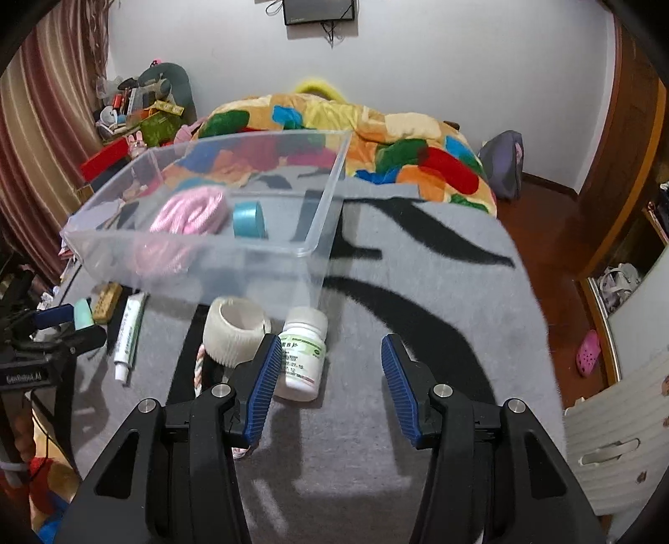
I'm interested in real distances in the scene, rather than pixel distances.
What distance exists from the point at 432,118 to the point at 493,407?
87.2 cm

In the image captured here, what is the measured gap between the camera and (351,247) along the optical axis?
211 millimetres

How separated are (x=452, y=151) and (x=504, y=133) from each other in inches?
41.87

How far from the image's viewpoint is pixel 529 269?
96.7 centimetres

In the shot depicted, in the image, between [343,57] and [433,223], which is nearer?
[433,223]

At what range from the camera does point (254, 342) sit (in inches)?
5.01

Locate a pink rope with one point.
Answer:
(188, 214)

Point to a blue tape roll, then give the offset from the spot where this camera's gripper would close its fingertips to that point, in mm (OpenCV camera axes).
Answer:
(250,220), offset (-59, -79, 53)

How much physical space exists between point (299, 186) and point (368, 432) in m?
0.228

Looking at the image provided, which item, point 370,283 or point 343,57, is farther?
point 343,57

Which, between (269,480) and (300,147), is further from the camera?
(300,147)

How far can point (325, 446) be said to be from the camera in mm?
117

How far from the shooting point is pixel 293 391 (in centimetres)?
12.0

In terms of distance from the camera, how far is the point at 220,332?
12.4cm

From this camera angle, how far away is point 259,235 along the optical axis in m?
0.189

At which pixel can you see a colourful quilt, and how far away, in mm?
(376,138), 662 mm

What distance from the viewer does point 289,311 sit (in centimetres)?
15.2

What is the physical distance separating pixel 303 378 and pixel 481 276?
15.6 centimetres

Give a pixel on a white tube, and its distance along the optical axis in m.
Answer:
(130,335), 0.150 m

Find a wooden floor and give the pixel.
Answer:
(556, 251)

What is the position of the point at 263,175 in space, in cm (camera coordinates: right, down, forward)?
(-6.8, -10.7, 24.9)

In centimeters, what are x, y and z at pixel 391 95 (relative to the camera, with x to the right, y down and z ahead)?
(38.8, -111.3, 125.5)

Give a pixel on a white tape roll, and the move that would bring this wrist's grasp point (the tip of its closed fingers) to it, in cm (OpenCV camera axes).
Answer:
[236, 331], offset (-4.8, -0.9, -0.4)
